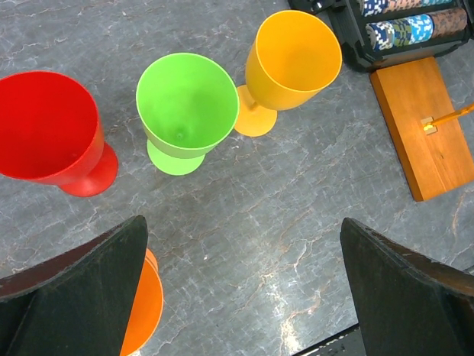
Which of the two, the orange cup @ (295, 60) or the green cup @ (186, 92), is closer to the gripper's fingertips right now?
the green cup

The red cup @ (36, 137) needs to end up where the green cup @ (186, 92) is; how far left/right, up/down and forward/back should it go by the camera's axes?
right: 13.6 centimeters; up: 4.8 centimeters; forward: 2.4 centimeters

